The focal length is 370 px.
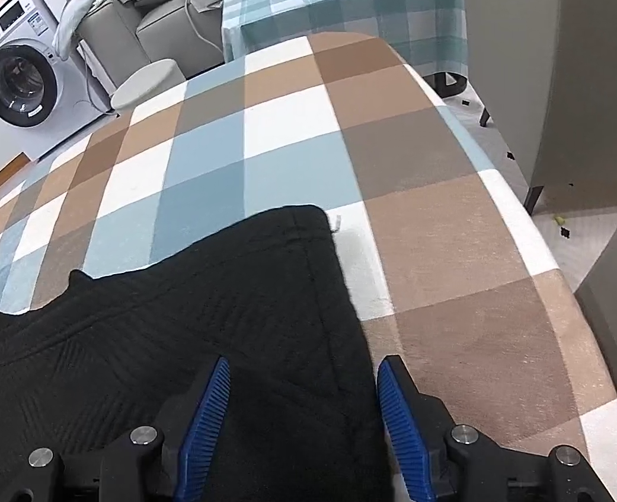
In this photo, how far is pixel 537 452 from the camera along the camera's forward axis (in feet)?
0.33

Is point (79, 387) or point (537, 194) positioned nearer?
point (79, 387)

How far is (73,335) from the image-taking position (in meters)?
0.18

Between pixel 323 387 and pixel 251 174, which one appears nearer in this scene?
pixel 323 387

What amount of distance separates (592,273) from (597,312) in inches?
1.10

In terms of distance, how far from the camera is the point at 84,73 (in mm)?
1341

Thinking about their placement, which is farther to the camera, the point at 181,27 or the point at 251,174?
the point at 181,27

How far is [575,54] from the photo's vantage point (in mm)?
326

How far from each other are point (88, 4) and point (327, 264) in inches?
61.00

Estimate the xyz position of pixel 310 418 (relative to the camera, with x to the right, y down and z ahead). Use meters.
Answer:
(0.001, 0.064, 0.129)

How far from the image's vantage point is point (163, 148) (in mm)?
284

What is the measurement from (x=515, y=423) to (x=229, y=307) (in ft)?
0.44

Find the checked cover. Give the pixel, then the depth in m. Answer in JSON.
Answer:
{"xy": [434, 224], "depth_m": 0.171}

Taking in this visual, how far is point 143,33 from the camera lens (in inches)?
45.33

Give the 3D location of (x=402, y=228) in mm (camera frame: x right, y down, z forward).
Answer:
(46, -11, 175)

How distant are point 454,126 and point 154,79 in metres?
1.25

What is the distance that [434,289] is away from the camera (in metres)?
0.15

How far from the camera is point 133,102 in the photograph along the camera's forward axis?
1093mm
